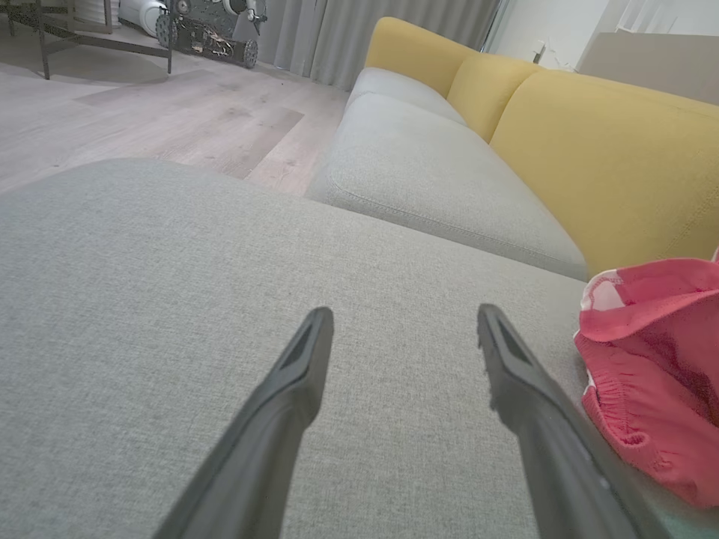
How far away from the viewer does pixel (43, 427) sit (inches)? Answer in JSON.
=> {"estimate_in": 6.9}
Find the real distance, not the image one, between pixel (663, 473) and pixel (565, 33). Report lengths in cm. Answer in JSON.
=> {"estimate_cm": 224.3}
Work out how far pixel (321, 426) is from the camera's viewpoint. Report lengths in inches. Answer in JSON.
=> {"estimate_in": 8.0}
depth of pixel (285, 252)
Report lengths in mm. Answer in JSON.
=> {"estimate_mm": 331}
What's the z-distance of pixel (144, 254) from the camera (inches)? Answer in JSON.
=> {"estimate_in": 11.3}
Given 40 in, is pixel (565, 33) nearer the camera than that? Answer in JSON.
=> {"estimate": false}
